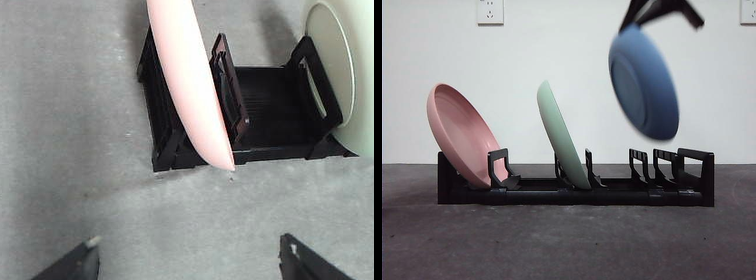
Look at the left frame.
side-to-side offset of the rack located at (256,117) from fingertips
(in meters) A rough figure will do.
0.07 meters to the right.
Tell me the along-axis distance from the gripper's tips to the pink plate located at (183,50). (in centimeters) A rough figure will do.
17 centimeters.
